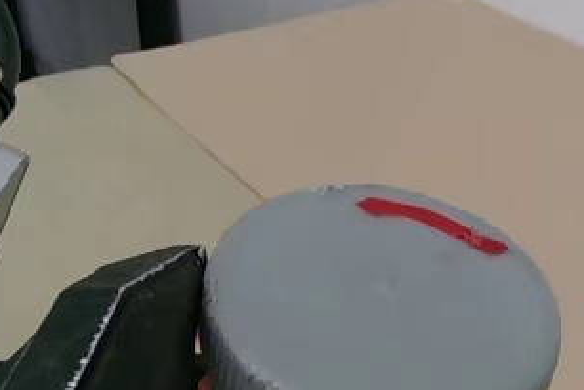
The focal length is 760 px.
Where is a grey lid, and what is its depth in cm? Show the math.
Location: (382, 345)
Opposite edges: (208, 329), (558, 329)
Size in the image = 558 − 208 = 350 px
Actual size ≈ 4.0 cm
Distance = focal length × actual size / size in the image = 760 × 4.0 / 350 = 8.7 cm
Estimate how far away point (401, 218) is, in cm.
10.5
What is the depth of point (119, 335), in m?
0.07
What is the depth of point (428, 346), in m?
0.08
